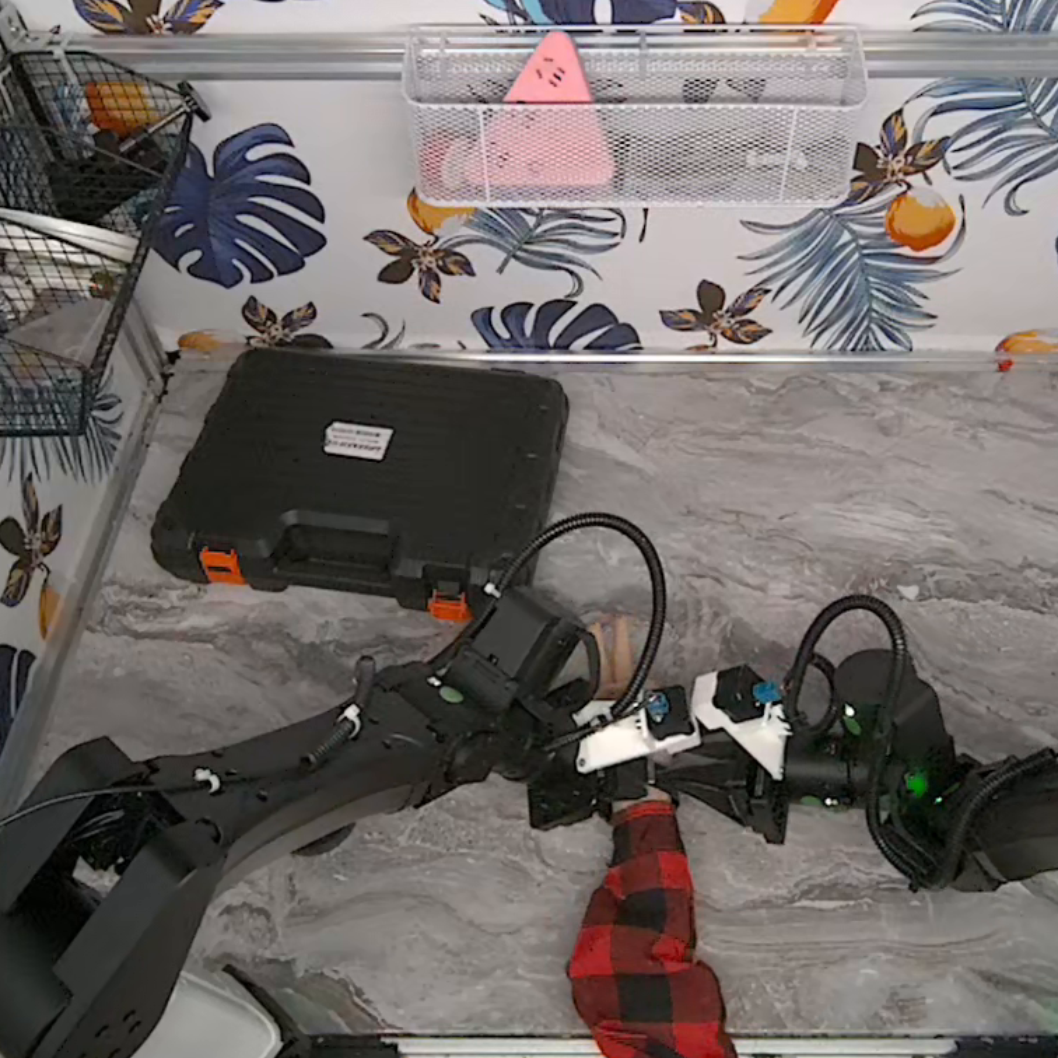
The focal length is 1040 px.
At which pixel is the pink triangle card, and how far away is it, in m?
(547, 133), 0.928 m
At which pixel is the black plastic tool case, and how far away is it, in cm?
(399, 472), 106.7 cm
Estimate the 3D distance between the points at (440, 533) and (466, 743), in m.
0.380
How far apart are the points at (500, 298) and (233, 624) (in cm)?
47.2
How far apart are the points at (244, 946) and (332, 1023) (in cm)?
9.7
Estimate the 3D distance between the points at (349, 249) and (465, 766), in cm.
70.2
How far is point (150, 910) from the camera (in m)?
0.438
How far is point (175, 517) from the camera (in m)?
1.007
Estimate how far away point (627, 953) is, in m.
0.768
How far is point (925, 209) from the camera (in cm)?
111.6
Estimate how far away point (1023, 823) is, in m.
0.622
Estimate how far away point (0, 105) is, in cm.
90.4
